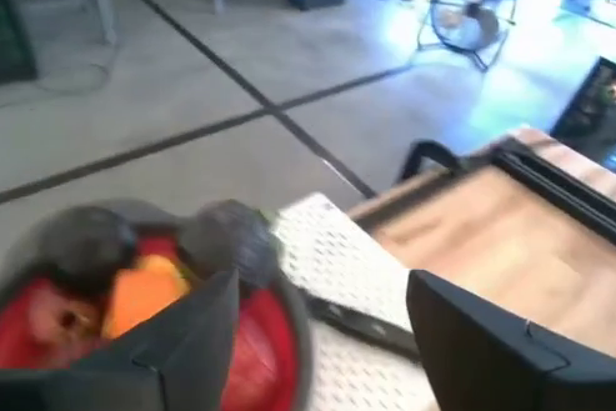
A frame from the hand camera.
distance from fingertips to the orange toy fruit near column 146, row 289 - 16.9 centimetres
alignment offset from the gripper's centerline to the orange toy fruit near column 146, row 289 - left: 9.9 centimetres, down: 6.9 centimetres
